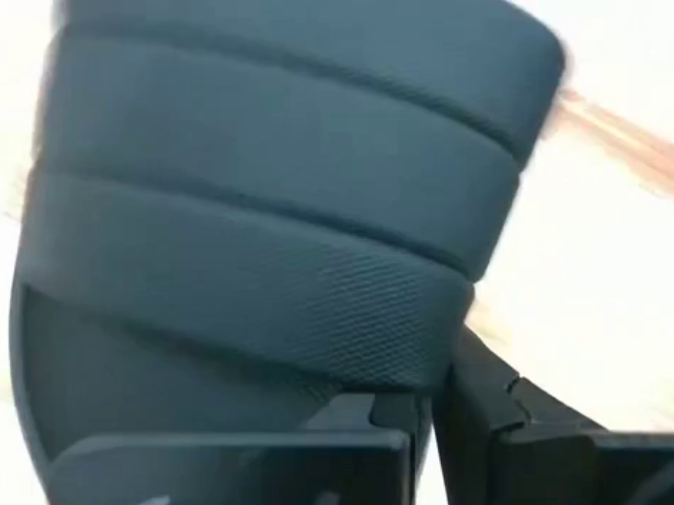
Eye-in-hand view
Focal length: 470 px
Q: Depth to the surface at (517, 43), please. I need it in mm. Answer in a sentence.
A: From the viewpoint of this photo, the surface at (517, 43) is 76 millimeters away.
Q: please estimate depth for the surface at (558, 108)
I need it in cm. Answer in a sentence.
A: In this image, the depth of the surface at (558, 108) is roughly 14.4 centimeters.
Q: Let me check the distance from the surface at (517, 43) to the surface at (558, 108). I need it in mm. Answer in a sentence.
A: The surface at (517, 43) and the surface at (558, 108) are 80 millimeters apart.
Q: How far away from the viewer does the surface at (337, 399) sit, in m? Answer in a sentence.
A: In this image, the depth of the surface at (337, 399) is roughly 0.068 meters.
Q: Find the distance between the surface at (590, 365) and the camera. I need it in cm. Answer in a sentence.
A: The depth of the surface at (590, 365) is 14.3 centimeters.
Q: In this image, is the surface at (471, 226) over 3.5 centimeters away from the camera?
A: Yes
